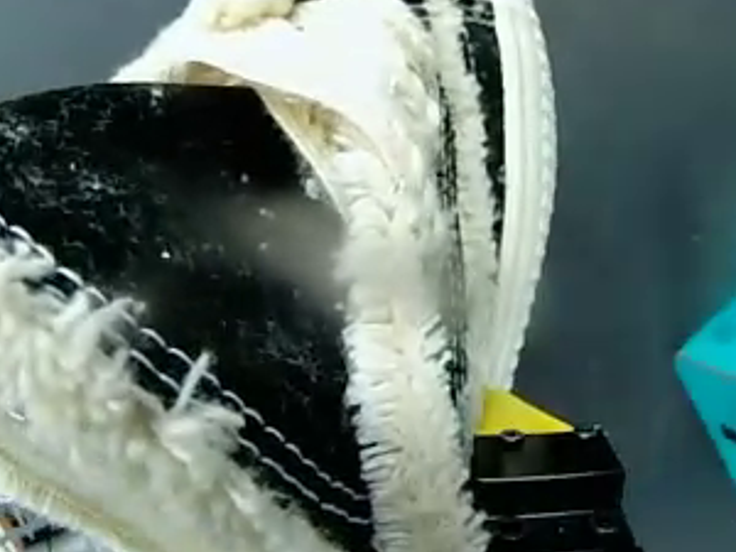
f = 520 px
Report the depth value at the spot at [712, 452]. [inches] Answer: Approximately 11 in.
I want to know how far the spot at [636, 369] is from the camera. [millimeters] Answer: Estimated at 290 mm.
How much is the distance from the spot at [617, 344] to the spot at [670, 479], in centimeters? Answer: My estimate is 11 cm.
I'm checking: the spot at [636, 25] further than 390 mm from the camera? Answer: No
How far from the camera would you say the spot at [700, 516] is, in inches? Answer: It's roughly 12 in from the lens.
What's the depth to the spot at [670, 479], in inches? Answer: About 12 in from the camera.
